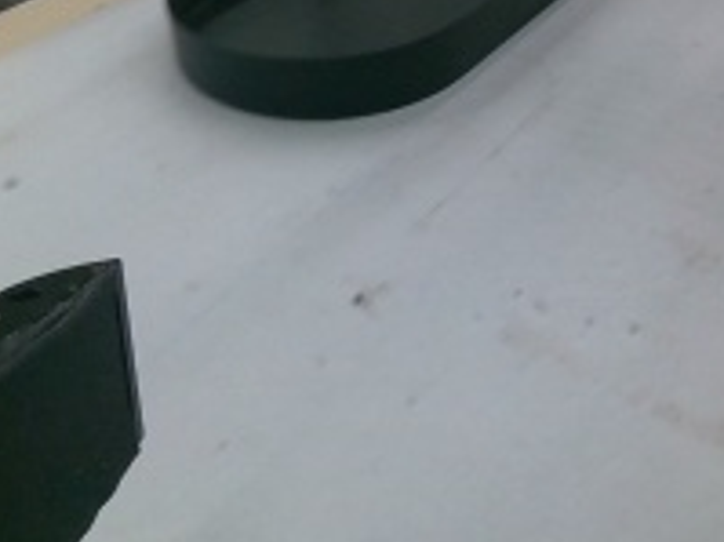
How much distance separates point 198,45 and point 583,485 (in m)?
0.236

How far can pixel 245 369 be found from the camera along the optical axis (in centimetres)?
24.8

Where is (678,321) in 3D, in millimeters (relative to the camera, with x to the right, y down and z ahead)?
(102, 16, 246)

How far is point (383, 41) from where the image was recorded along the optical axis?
14.99 inches

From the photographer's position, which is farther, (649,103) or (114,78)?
(114,78)

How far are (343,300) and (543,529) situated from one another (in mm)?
100

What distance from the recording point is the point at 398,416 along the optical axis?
0.231 m

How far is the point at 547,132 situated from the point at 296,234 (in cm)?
11.4

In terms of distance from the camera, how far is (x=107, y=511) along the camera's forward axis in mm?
218

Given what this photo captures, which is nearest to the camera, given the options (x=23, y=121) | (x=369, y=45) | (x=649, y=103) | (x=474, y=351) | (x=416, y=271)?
(x=474, y=351)

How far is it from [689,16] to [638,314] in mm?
211

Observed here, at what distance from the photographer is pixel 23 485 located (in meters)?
0.070

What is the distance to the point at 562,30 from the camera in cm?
38.0

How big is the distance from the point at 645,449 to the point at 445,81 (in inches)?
7.56

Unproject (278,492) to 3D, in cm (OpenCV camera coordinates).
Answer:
(-2.2, 6.0, 21.7)

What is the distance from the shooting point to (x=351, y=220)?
0.962 feet

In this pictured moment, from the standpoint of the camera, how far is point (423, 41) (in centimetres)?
32.5

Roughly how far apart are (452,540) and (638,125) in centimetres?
19.9

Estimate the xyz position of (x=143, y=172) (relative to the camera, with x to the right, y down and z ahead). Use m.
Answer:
(-0.086, -0.039, 0.322)

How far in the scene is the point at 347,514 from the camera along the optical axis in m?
0.211

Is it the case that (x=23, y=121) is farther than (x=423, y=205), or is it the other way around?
(x=23, y=121)

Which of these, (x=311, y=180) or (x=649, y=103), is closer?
(x=311, y=180)

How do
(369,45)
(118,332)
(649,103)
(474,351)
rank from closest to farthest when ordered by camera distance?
1. (118,332)
2. (474,351)
3. (649,103)
4. (369,45)
